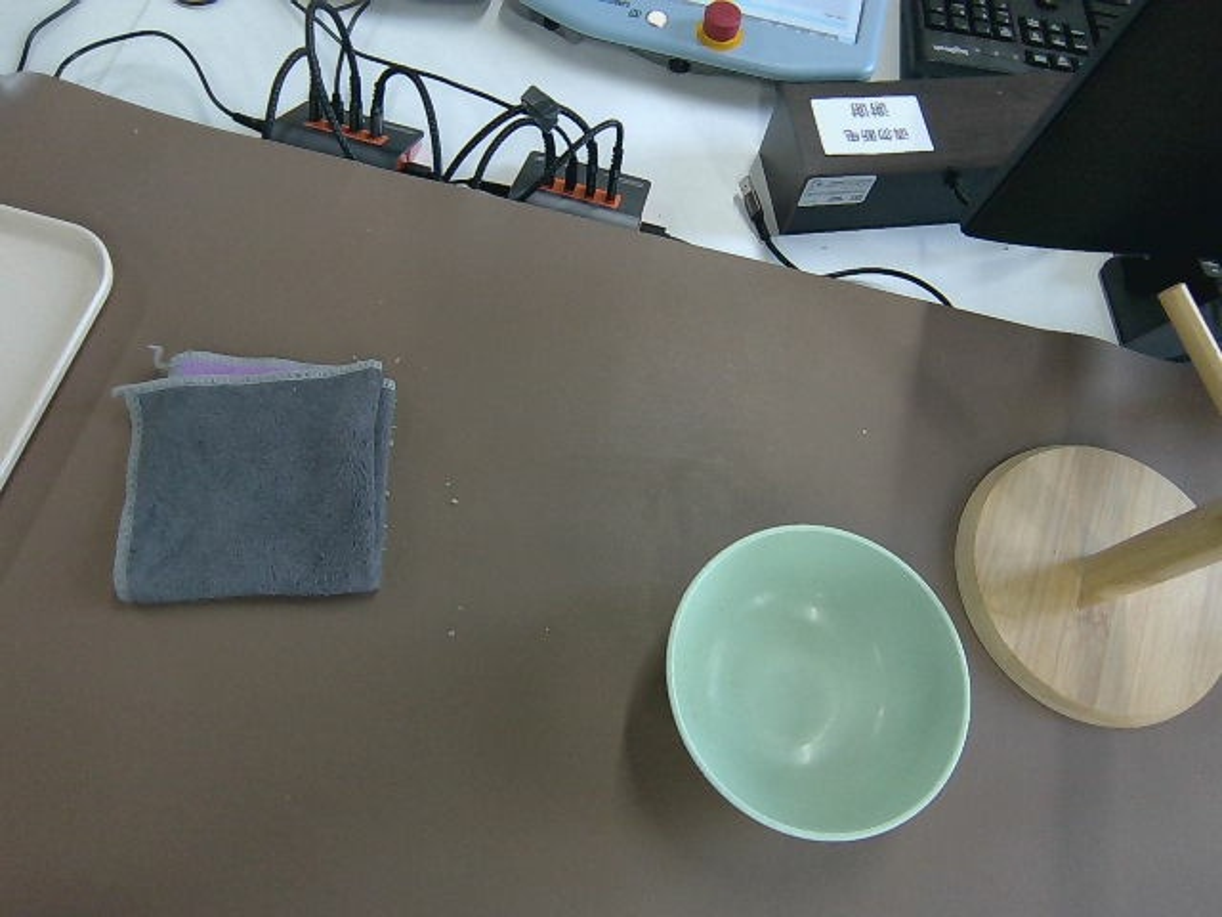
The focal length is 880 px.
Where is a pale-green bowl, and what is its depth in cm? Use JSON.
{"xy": [816, 667], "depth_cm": 42.8}
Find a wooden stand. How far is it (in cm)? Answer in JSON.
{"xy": [1089, 564], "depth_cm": 45.7}
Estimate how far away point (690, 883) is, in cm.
39.9
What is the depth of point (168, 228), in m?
0.50
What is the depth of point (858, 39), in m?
0.69
